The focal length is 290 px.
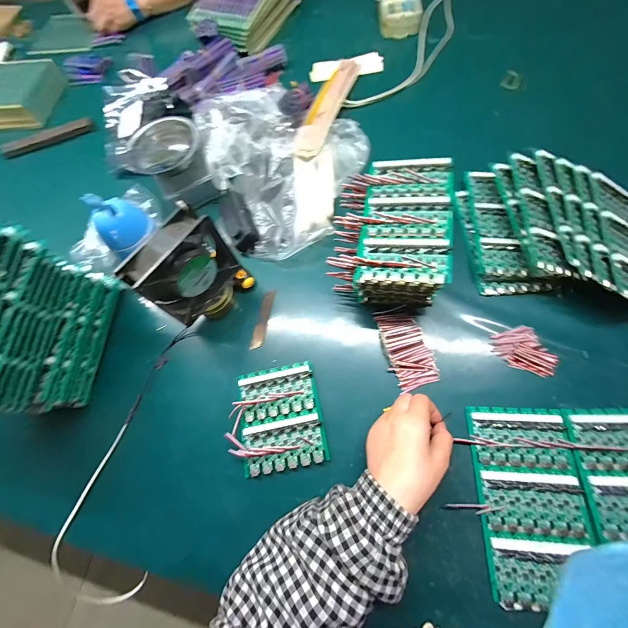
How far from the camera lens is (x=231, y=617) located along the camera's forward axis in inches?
10.92

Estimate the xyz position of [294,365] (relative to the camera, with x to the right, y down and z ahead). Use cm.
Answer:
(-2.7, 7.1, 40.0)

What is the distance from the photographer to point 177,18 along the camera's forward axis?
0.769 meters

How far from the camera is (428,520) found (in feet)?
1.061

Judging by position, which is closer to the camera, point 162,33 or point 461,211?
point 461,211

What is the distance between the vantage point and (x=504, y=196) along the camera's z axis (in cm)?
41.6

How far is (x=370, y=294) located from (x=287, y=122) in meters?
0.387

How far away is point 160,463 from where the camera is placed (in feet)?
1.259

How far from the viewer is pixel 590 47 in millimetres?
836

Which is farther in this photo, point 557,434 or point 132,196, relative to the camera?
point 132,196

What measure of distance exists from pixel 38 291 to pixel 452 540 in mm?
556

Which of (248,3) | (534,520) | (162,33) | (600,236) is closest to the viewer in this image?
(534,520)

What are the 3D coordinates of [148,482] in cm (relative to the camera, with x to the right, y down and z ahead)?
(-21.3, 21.7, 37.3)

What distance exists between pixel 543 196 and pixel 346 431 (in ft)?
1.349

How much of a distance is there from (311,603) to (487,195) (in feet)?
1.815

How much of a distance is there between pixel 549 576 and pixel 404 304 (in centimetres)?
32.1

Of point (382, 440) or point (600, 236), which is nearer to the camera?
point (382, 440)

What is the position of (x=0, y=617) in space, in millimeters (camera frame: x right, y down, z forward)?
(-1005, 971, 930)

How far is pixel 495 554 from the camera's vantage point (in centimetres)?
30.2

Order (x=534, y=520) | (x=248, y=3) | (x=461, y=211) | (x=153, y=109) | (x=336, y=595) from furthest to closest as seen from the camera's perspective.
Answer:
(x=248, y=3)
(x=153, y=109)
(x=461, y=211)
(x=534, y=520)
(x=336, y=595)

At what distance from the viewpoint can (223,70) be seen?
0.544m

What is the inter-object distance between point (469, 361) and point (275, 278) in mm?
308

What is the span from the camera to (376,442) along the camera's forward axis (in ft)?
1.035
